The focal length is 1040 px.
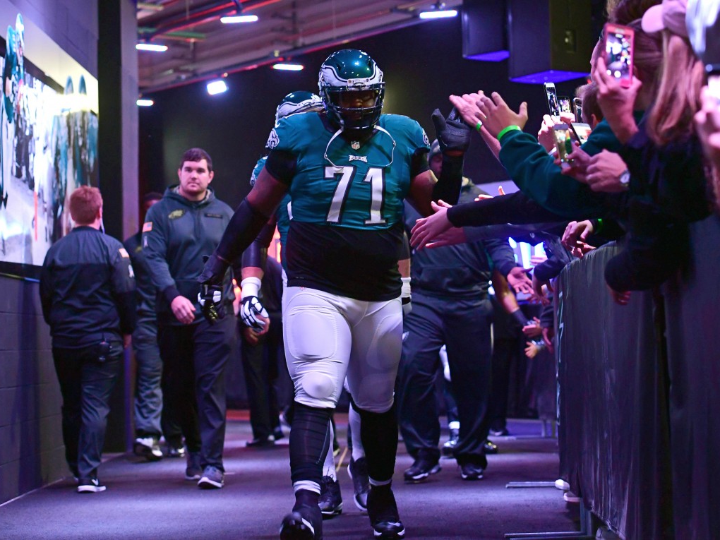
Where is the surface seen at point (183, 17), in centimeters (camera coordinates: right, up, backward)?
(-222, 317, -1302)

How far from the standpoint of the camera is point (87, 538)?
164 inches

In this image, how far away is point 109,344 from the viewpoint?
6120 mm

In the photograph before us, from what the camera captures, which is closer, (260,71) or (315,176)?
(315,176)

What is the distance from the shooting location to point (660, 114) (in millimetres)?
2022

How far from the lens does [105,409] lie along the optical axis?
20.3 ft

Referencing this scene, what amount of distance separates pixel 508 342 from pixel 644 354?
7.64 metres

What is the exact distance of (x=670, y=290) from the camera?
2249mm

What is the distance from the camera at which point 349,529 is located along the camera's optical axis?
4.24 metres

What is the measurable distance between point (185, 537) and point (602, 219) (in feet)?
7.08

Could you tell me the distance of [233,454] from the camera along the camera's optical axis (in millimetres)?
7995

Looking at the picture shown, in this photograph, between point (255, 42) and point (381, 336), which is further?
point (255, 42)

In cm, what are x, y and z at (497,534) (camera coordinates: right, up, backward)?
(53, -102, -399)

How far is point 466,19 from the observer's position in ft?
33.2

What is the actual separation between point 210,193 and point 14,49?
56.2 inches

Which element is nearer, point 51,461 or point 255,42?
point 51,461

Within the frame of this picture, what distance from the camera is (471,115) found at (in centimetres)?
298

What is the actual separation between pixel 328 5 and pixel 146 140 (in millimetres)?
4908

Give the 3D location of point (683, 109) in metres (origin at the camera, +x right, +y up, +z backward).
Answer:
(0.62, 0.31, -1.99)

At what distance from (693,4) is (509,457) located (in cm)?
584

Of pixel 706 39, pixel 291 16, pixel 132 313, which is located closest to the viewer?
pixel 706 39

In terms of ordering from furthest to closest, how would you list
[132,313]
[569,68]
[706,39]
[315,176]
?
[569,68]
[132,313]
[315,176]
[706,39]

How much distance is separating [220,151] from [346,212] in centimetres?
1260
